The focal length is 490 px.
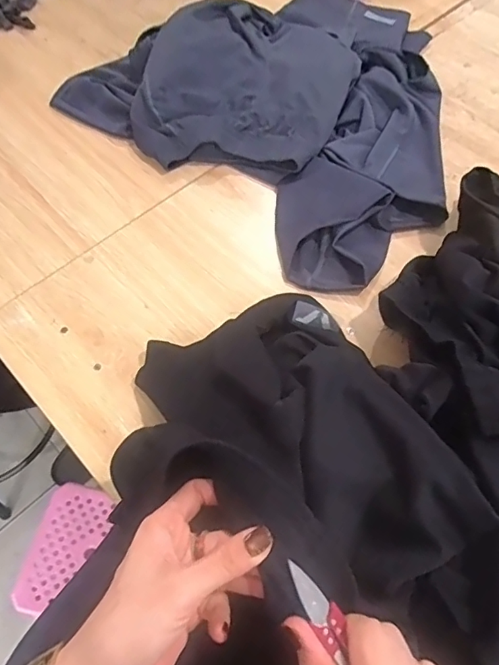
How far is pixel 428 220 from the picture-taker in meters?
0.646

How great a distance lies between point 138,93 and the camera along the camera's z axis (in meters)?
0.710

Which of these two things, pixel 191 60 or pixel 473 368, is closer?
pixel 473 368

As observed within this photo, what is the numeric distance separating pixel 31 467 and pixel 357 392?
40.63 inches

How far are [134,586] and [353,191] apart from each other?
503 mm

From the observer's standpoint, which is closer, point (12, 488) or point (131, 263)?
point (131, 263)

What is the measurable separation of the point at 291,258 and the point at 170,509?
1.215 ft

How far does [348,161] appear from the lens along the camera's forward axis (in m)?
0.650

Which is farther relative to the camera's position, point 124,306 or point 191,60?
point 191,60

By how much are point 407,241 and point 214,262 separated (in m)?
0.251

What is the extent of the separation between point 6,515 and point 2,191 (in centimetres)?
85.8

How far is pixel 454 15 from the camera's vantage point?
0.870m

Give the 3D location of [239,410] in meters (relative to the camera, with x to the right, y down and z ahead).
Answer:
(-0.009, 0.070, 0.447)

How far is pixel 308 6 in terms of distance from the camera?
0.860 metres

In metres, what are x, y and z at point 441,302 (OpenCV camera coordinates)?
(0.199, -0.031, 0.508)

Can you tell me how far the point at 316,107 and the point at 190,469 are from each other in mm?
539

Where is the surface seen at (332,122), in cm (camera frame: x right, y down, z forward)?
(11.5, -29.0, 67.4)

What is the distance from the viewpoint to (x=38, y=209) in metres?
0.665

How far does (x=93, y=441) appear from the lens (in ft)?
1.671

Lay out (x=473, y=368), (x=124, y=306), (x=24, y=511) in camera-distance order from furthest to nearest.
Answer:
(x=24, y=511) > (x=124, y=306) > (x=473, y=368)

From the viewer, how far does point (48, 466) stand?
4.031 feet

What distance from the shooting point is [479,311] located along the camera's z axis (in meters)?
0.450

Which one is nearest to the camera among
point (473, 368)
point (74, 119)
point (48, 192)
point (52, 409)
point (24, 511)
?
point (473, 368)
